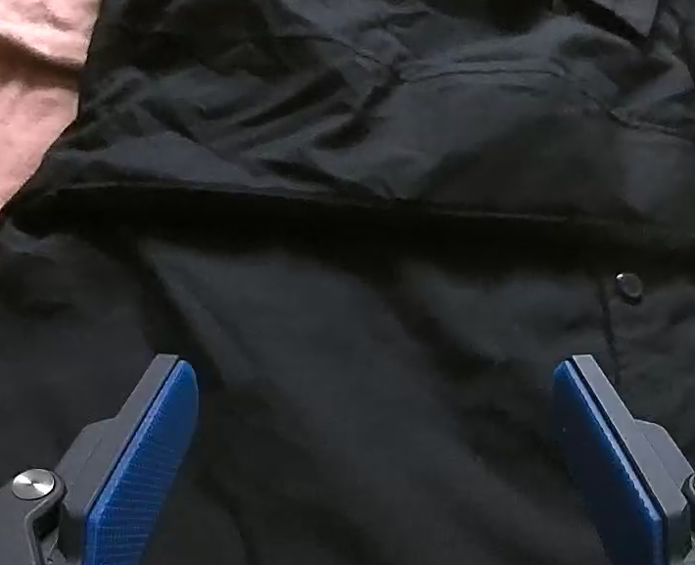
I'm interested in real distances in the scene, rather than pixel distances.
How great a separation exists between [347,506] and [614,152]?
0.646 ft

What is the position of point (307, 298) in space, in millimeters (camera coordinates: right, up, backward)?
(-14, -6, -207)

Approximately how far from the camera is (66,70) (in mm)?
256

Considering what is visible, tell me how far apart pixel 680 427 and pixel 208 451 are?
174 mm

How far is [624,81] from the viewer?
300mm

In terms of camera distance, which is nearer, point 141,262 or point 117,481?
point 117,481

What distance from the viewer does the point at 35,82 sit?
24.9 cm

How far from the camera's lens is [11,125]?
23.6cm

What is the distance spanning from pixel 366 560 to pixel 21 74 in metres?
0.259

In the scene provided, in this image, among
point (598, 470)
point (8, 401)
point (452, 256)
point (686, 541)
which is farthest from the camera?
point (452, 256)

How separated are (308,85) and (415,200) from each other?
6.7cm

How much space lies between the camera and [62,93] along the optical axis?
249mm

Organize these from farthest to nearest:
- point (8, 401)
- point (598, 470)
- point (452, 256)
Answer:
point (452, 256)
point (8, 401)
point (598, 470)

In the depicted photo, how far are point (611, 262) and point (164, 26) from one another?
0.223 meters

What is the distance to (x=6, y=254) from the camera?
192mm

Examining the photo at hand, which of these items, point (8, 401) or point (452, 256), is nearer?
point (8, 401)

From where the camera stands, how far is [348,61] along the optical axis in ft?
0.792

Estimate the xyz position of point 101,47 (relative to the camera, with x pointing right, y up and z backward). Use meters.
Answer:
(-0.111, 0.101, -0.236)

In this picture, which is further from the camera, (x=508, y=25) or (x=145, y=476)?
(x=508, y=25)

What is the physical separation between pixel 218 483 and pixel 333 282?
0.080m

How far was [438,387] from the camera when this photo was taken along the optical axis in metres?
0.200

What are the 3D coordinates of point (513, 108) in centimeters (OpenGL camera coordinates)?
(7.2, 7.4, -24.5)

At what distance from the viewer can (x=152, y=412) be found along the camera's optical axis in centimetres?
9.8
